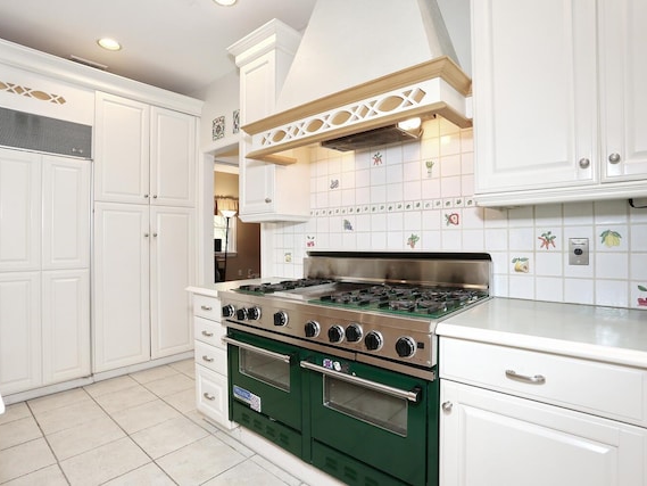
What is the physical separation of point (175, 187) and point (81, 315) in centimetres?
130

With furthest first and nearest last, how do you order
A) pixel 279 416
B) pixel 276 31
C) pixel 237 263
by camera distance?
pixel 237 263, pixel 276 31, pixel 279 416

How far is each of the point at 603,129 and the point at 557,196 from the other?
0.25 metres

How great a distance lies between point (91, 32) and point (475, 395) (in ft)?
10.6

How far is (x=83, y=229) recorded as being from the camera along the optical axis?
111 inches

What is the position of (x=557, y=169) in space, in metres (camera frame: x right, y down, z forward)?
(0.82, -0.26, 1.30)

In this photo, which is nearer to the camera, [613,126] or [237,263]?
[613,126]

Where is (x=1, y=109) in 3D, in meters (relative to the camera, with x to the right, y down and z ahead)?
(-2.18, -0.90, 2.45)

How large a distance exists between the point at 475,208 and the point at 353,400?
105 centimetres

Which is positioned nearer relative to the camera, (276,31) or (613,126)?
(613,126)

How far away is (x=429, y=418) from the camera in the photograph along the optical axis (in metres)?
1.25

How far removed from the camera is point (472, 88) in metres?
1.49

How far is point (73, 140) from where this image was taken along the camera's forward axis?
2752 millimetres

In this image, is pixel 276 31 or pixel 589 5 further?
pixel 276 31

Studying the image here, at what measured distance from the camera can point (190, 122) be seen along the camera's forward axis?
3.42 meters

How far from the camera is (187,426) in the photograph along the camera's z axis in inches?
88.5

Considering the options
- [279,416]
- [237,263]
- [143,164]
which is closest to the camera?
[279,416]

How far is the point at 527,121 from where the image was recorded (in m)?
1.35

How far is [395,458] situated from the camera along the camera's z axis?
1.34 meters

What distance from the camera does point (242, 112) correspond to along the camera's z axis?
2416 millimetres

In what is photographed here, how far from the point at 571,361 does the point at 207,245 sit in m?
3.10

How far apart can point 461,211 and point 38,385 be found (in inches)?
122

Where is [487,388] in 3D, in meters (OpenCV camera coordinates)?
(0.52, 0.46, 1.16)
